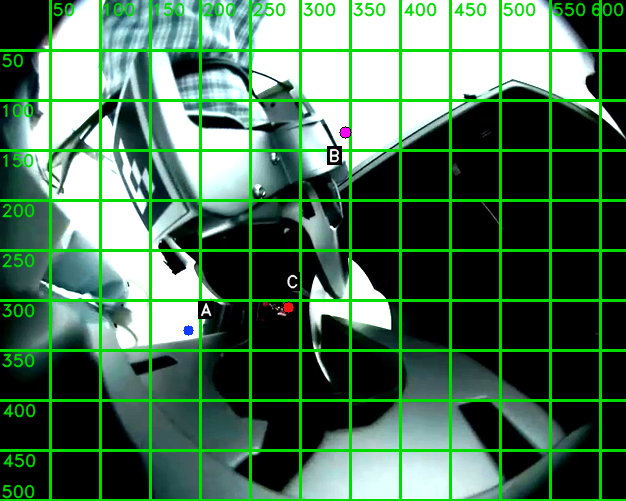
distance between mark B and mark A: 0.92 m.
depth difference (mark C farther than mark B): 0.12 m.
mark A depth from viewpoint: 0.45 m.
